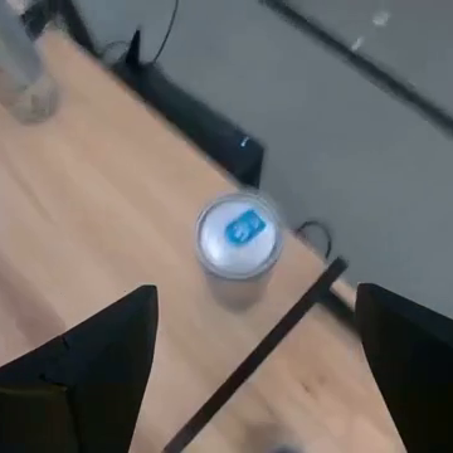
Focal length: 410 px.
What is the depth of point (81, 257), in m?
0.370
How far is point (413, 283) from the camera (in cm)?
132.8
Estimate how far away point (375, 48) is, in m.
1.642
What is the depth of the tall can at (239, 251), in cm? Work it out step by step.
Real span ≈ 4.7 cm
Opposite edges: (196, 251), (281, 251)
Apparent span = 281 − 196 = 85 px
Distance from the camera = focal length × real span / apparent span = 410 × 4.7 / 85 = 22.7 cm
